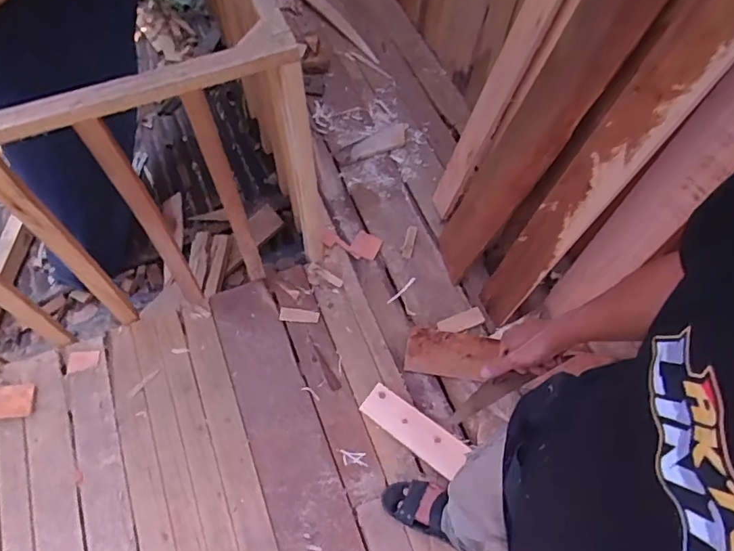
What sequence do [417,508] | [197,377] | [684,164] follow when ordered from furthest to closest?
[197,377]
[417,508]
[684,164]

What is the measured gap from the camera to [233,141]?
7.441 ft

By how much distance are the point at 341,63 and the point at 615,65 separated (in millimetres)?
1255

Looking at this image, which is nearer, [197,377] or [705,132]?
[705,132]

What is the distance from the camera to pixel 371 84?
195.0cm

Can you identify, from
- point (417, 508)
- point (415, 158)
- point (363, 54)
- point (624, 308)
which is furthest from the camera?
point (363, 54)

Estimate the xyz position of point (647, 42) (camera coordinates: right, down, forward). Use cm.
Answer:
(46.0, -38.2, 87.8)

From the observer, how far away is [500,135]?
4.452 ft

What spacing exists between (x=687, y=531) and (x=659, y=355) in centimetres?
9.4

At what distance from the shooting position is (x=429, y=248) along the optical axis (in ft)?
5.17

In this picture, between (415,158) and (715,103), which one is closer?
(715,103)

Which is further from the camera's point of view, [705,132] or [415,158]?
[415,158]

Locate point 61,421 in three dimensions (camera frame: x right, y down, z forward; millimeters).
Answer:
(-847, 405, 1365)

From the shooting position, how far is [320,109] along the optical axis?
6.013ft

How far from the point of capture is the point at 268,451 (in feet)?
4.30

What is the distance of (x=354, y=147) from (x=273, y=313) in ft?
2.13

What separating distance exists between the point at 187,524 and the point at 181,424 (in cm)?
25.3

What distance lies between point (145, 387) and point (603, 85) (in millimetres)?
1290

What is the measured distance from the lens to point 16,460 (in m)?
1.29

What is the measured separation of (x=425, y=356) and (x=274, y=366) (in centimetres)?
41.8

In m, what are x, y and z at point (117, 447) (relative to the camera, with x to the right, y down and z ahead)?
(-0.664, 0.458, 1.312)

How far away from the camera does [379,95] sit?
1917 mm

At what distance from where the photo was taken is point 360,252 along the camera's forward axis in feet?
5.21
